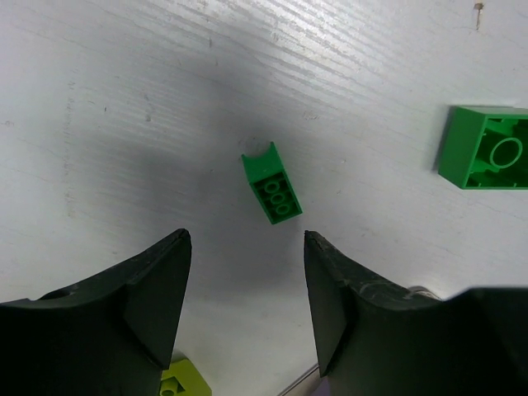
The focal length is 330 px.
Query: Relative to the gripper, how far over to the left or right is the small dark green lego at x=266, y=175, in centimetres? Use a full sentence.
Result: The lateral move that lines the hand up with the small dark green lego at x=266, y=175 is 0.9 centimeters right.
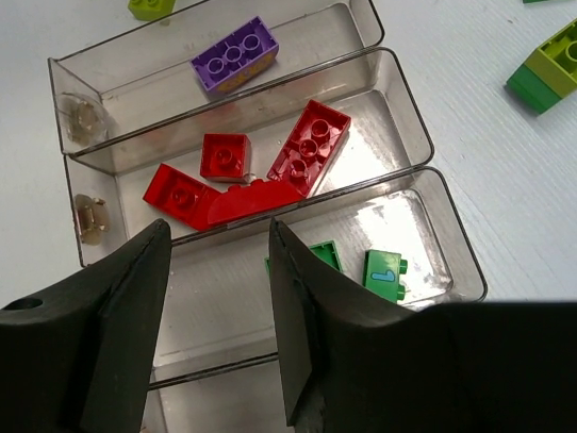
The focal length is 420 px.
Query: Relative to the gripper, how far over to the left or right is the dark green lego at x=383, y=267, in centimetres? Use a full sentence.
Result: The lateral move that lines the hand up with the dark green lego at x=383, y=267 is 9.6 centimeters right.
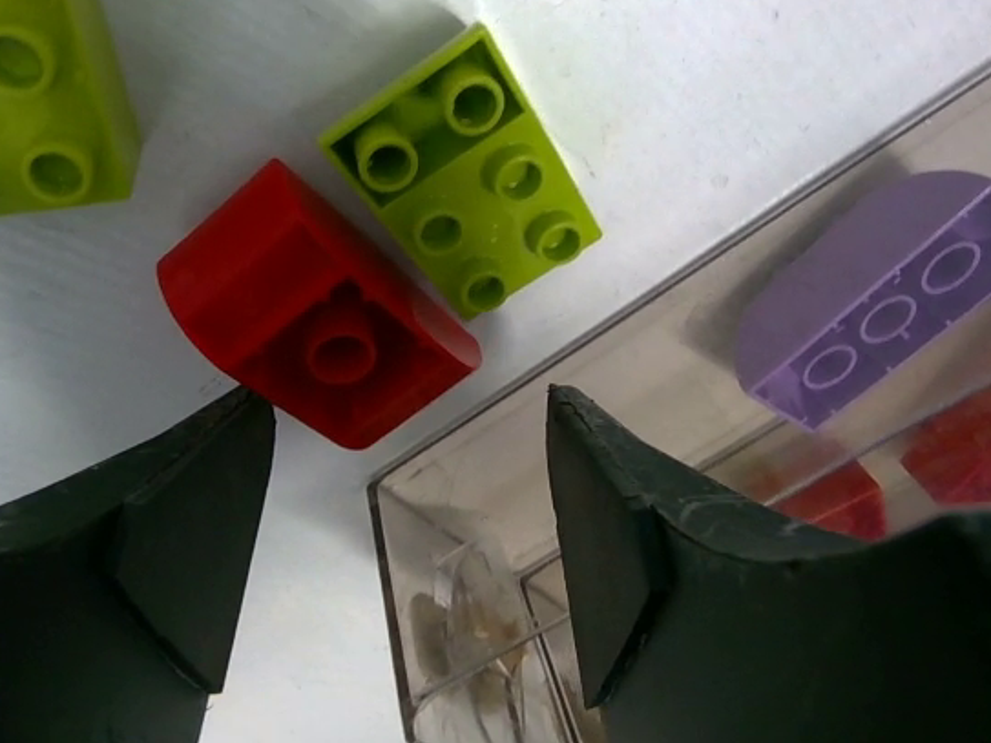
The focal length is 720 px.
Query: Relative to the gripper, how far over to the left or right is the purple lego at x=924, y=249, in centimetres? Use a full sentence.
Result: The lateral move that lines the hand up with the purple lego is 10.9 centimeters right.
